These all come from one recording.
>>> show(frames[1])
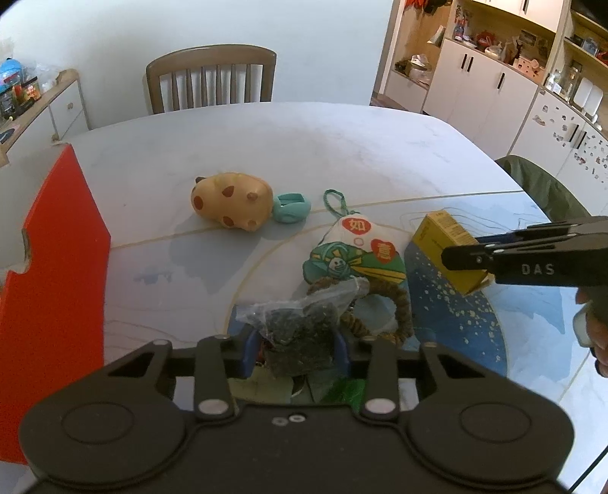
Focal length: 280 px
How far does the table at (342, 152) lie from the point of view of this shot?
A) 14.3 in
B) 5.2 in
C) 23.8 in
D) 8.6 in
A
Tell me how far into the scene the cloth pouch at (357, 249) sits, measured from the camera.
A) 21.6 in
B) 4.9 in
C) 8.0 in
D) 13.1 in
C
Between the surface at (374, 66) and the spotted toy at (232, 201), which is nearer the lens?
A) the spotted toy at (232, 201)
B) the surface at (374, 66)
A
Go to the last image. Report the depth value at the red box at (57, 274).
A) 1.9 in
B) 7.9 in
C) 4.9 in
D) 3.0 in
C
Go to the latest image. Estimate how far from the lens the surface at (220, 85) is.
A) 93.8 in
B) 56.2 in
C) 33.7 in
C
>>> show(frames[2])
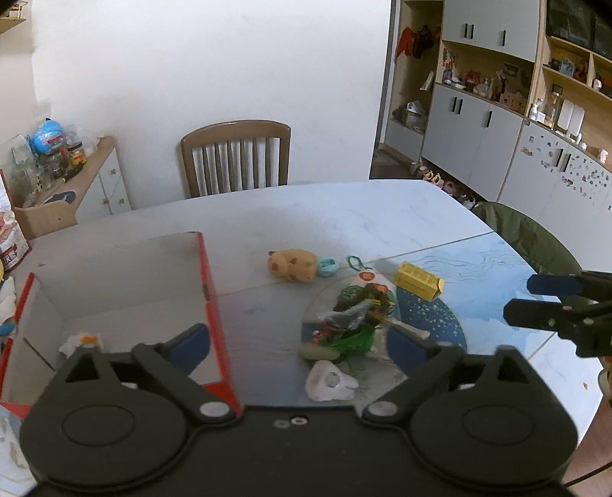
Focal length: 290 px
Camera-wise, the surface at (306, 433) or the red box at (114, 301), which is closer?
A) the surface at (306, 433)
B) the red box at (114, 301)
A
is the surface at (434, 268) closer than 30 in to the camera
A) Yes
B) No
A
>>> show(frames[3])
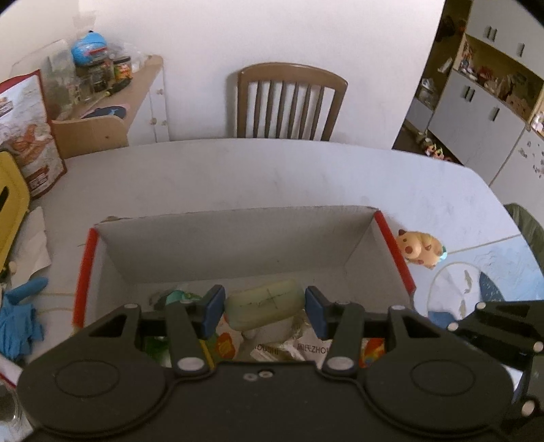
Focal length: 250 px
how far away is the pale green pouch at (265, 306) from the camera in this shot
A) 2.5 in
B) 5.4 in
B
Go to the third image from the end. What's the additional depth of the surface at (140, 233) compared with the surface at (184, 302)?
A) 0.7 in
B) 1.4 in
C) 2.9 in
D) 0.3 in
B
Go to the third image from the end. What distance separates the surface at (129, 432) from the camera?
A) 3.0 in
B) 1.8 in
B
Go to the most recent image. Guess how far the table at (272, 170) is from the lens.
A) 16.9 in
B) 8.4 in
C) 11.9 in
A
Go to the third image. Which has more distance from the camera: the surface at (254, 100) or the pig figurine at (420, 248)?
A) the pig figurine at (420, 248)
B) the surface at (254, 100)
B
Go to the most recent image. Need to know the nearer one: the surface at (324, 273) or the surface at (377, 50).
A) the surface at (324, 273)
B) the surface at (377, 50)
A
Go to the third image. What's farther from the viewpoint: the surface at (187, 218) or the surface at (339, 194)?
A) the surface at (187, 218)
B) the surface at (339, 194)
B
